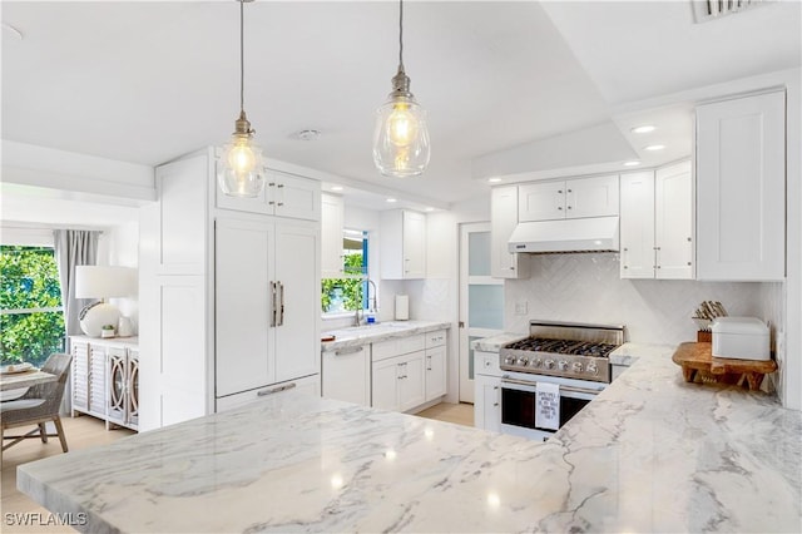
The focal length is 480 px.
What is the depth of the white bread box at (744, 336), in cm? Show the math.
Edge pixels: (711, 338), (770, 338)
Real span ≈ 26.9 cm
Span in pixels = 770 − 711 = 59 px
Distance from the camera = focal length × real span / span in pixels = 480 × 26.9 / 59 = 218.8 cm
